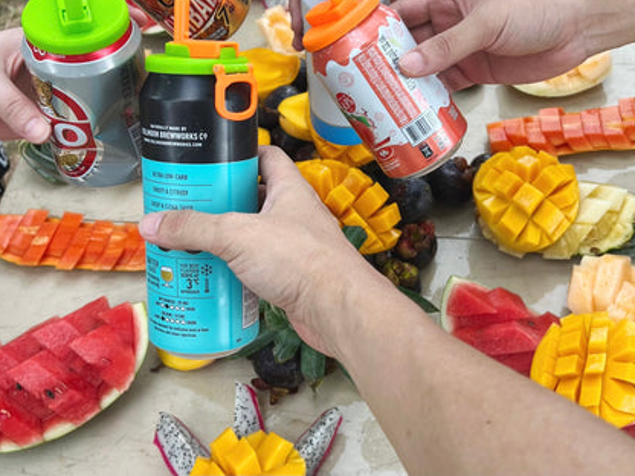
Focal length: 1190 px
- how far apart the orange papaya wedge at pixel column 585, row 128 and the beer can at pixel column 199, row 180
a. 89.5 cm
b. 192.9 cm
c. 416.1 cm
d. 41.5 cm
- d
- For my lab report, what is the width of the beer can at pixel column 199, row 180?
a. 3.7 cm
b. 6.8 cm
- b
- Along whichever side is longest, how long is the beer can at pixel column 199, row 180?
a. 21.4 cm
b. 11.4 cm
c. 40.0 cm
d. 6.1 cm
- a
